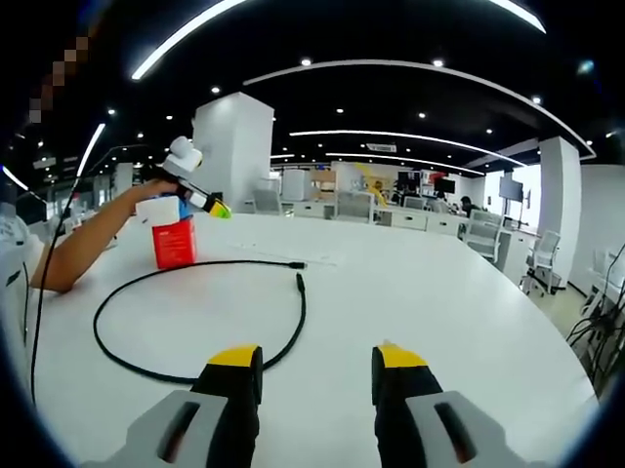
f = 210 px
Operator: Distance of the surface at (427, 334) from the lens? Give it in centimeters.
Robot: 20.6
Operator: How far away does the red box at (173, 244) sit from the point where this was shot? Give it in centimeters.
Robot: 34.6
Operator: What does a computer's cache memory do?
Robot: Stores frequently used data for quick access
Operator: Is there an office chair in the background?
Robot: Yes, there are several office chairs in the background.
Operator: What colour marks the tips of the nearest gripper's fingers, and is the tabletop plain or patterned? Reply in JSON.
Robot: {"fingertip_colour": "yellow", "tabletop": "plain"}
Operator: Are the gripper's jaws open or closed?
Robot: The gripper's jaws are open.
